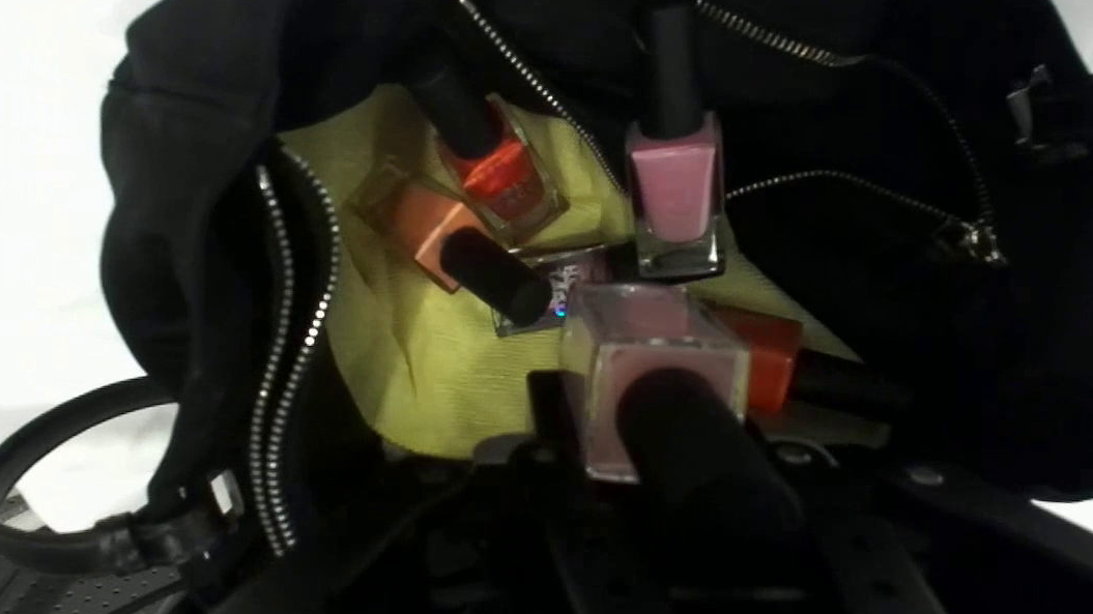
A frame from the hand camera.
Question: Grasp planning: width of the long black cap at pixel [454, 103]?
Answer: 0.016 meters

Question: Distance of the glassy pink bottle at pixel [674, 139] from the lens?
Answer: 0.217 meters

